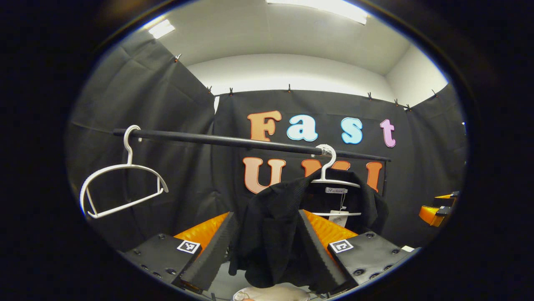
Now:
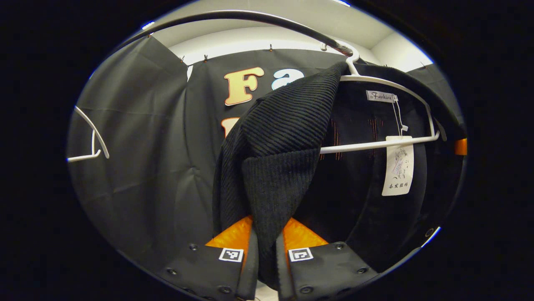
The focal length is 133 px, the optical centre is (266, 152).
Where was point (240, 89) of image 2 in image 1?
[261, 132]
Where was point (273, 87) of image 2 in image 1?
[288, 133]
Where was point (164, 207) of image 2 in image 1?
[187, 219]
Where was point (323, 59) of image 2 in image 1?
[335, 103]
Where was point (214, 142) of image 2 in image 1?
[235, 173]
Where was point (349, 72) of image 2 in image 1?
[320, 176]
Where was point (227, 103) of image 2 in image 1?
[249, 143]
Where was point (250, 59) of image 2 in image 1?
[270, 100]
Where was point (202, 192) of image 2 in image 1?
[219, 211]
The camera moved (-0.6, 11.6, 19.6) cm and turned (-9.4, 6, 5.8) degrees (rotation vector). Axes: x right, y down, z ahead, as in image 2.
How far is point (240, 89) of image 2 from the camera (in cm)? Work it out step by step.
Same point in image 1: (261, 132)
Lens distortion: too large to triangulate
Estimated depth ≈ 72.2 cm
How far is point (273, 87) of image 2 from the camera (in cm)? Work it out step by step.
Same point in image 1: (288, 133)
Lens distortion: too large to triangulate
Estimated depth ≈ 71.0 cm
